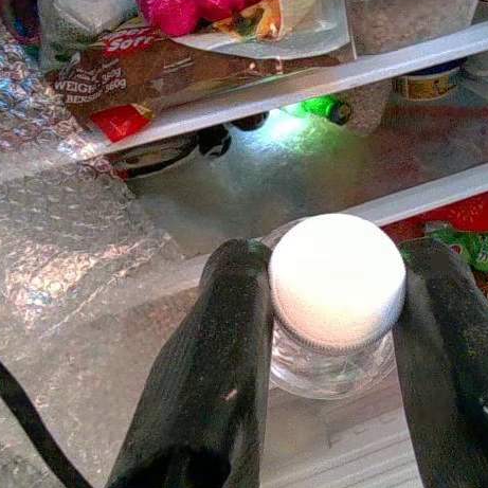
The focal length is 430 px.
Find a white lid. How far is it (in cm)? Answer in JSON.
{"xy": [335, 269], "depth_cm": 8.2}
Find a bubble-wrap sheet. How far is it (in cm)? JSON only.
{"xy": [74, 290], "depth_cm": 26.2}
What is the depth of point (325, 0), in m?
0.261
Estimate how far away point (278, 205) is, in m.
0.484
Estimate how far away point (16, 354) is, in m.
0.239
